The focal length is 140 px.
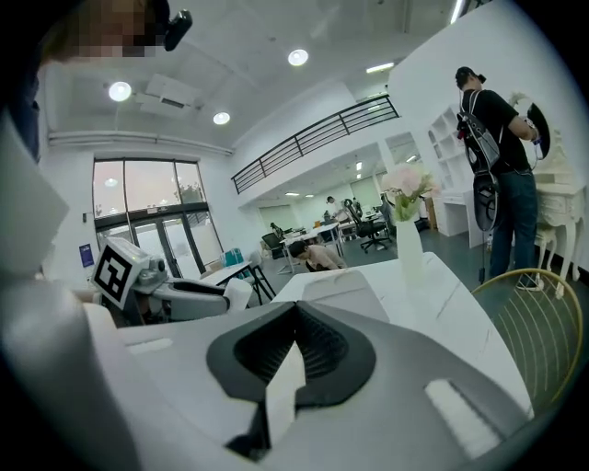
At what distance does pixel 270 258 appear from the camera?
5.05m

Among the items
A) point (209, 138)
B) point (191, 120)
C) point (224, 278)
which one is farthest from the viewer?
point (209, 138)

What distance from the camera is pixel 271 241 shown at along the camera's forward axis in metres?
3.06

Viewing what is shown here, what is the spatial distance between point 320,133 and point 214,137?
13.326ft

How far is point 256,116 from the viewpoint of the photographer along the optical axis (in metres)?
3.81

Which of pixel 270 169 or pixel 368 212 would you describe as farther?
pixel 368 212

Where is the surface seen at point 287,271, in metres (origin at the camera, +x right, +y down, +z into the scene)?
(-0.211, 0.873, 3.072)

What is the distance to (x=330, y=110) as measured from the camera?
3.14 meters

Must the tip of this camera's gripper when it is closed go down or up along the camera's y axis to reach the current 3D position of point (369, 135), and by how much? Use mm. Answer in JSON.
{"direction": "up", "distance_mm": 2457}

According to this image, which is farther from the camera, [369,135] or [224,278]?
[369,135]

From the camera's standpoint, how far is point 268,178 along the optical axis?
4.33m

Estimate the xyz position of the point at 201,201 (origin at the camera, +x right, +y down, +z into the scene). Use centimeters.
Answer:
(-330.3, -111.4, 418.1)

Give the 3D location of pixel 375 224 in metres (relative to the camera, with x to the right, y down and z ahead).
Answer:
(1.443, -0.153, 2.343)

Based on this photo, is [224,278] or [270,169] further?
[270,169]

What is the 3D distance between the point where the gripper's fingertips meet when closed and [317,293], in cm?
30.1

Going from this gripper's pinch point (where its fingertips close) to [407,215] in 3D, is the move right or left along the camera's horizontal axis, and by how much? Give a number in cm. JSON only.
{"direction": "right", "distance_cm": 28.8}

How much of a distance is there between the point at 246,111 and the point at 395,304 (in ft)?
19.02

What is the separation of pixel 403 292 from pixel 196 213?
5155 mm

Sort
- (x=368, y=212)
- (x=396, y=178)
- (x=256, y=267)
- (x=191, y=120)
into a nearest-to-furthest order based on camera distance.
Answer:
1. (x=396, y=178)
2. (x=256, y=267)
3. (x=191, y=120)
4. (x=368, y=212)

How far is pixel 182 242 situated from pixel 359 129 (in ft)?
18.88

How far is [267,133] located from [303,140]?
1382 millimetres

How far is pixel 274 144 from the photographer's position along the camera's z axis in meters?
4.06

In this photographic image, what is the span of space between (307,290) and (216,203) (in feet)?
16.47

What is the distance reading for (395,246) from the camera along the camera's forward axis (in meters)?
2.22

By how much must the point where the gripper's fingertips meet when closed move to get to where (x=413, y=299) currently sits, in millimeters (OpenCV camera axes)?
(325, 127, 185)

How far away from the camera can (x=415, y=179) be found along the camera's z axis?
239mm

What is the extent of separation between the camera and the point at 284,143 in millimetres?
3935
